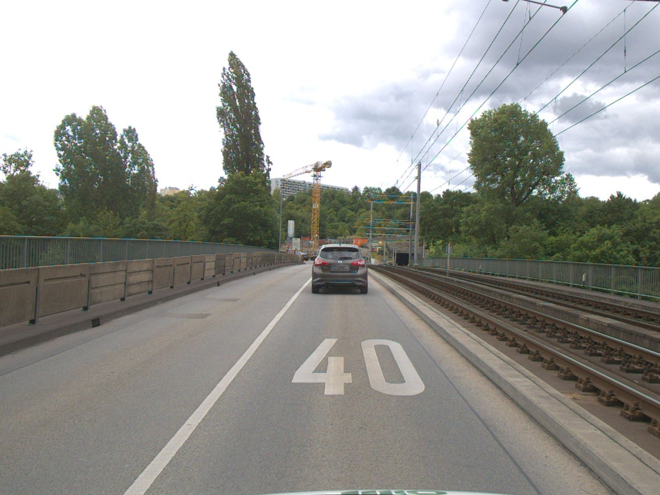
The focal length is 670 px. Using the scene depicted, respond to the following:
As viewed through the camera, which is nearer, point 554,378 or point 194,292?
point 554,378

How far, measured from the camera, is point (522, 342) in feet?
33.6

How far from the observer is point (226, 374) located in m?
7.60

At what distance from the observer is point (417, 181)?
260ft

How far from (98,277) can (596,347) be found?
9002 mm

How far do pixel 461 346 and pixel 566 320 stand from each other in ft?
19.7

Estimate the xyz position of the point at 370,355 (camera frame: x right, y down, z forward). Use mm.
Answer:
(550, 1396, 9038)

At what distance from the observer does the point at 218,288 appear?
72.7 ft

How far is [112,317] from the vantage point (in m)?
12.6

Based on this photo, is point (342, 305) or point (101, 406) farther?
point (342, 305)

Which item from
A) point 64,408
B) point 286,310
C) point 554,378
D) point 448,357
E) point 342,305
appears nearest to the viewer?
point 64,408

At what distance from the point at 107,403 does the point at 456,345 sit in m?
5.43

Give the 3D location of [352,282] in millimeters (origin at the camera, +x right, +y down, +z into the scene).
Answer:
(670, 996, 19874)

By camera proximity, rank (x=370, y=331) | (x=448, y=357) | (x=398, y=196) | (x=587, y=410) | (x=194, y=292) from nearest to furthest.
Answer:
(x=587, y=410)
(x=448, y=357)
(x=370, y=331)
(x=194, y=292)
(x=398, y=196)

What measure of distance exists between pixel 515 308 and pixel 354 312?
14.5ft

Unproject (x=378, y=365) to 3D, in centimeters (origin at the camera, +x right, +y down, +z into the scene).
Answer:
(61, 140, 831)

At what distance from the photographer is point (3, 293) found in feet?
30.4

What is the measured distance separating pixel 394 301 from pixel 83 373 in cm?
1117

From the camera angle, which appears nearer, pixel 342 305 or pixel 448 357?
pixel 448 357

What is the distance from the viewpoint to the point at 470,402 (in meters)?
6.38

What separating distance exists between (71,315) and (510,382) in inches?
308

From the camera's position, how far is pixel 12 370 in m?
7.71

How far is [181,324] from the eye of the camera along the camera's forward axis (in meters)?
12.3
